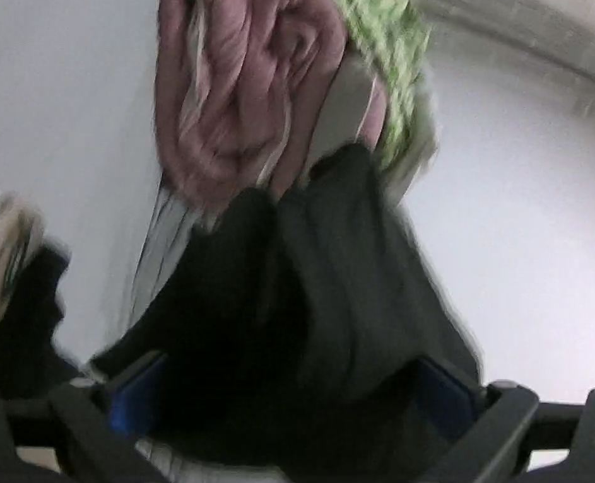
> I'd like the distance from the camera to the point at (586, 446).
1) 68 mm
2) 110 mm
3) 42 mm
1
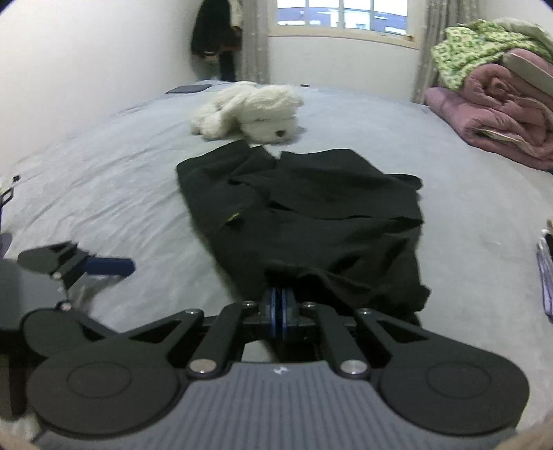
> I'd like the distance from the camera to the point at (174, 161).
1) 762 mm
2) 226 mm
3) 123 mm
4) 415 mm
4
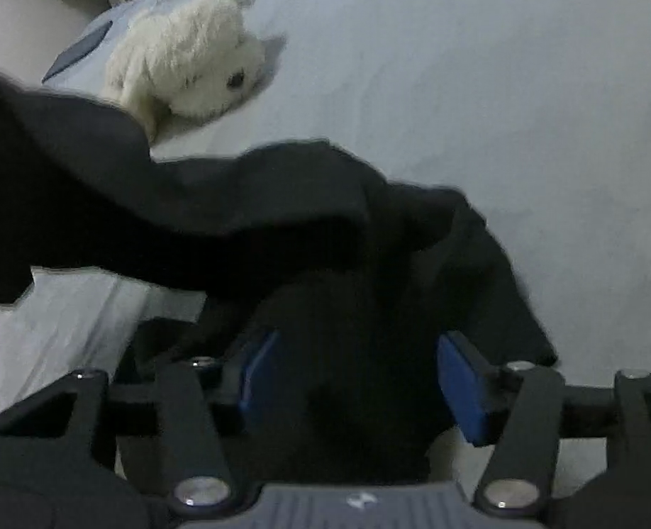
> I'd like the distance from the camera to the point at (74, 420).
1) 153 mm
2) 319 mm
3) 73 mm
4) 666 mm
3
